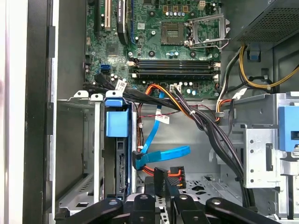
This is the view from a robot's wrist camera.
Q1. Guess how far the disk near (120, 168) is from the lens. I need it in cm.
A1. 19.5 cm.

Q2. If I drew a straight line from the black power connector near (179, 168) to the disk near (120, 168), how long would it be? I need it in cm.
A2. 6.4 cm.

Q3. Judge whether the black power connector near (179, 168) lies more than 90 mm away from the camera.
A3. Yep.

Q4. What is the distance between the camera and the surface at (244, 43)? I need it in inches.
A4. 12.6 in.

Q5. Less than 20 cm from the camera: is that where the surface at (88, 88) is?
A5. Nope.

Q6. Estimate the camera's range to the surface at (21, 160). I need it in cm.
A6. 34.5 cm.

